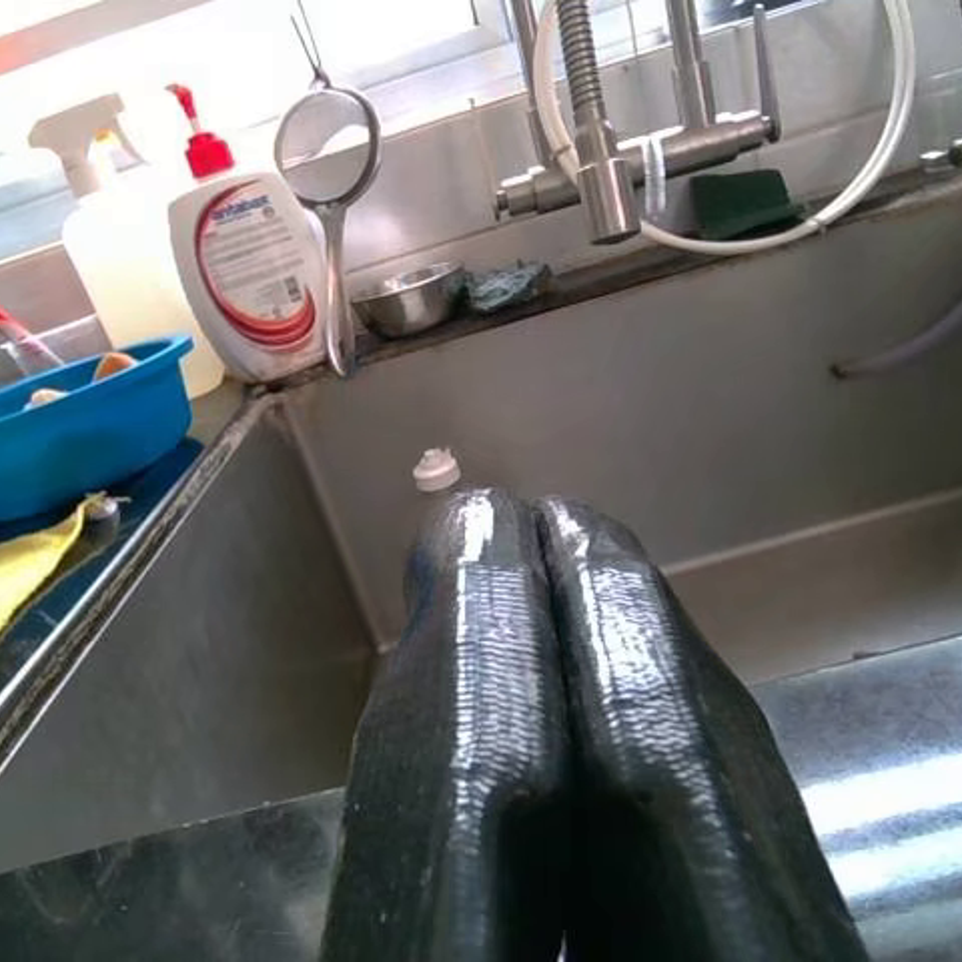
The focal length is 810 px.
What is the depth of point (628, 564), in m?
0.07
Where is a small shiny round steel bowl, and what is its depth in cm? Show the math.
Pixel: (413, 301)
Endpoints: (362, 319), (465, 285)
Size in the image = sqrt((465 - 362)^2 + (319 - 285)^2) = 108 px
Real size ≈ 7.5 cm
Depth = focal length * real size / size in the image = 810 * 7.5 / 108 = 56.2 cm
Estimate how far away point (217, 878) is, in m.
0.13
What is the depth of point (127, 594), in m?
0.31
